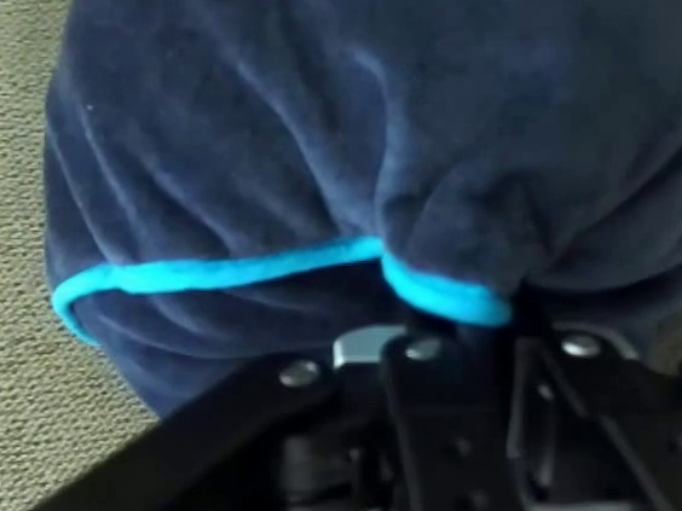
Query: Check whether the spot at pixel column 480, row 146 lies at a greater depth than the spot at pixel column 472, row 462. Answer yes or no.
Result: Yes.
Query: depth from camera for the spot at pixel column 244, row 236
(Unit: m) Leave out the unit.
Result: 0.155
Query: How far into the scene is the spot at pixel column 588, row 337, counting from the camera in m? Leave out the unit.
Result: 0.136
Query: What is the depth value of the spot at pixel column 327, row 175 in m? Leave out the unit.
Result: 0.148
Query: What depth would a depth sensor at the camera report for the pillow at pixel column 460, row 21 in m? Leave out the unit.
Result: 0.146
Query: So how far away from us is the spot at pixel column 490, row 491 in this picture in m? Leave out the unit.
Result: 0.093
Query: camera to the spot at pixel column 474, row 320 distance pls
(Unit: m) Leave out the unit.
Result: 0.140
